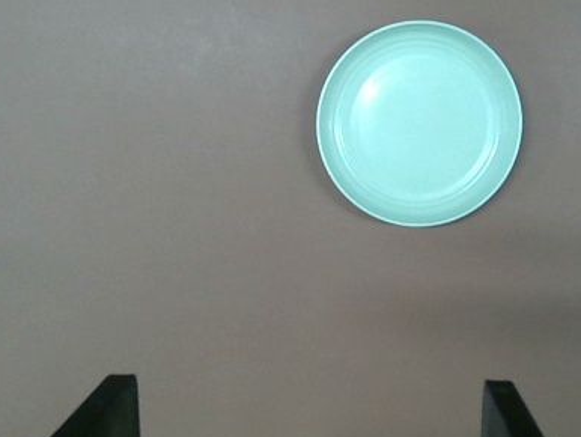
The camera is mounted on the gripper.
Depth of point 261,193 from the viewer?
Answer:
0.611 m
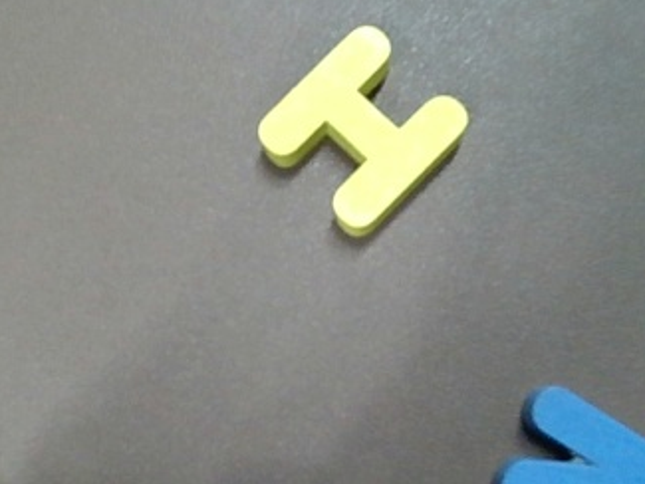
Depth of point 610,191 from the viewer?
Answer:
0.155 m
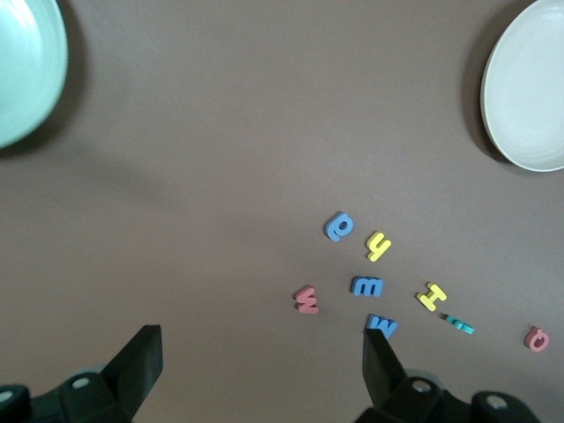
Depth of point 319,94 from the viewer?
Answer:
0.373 m
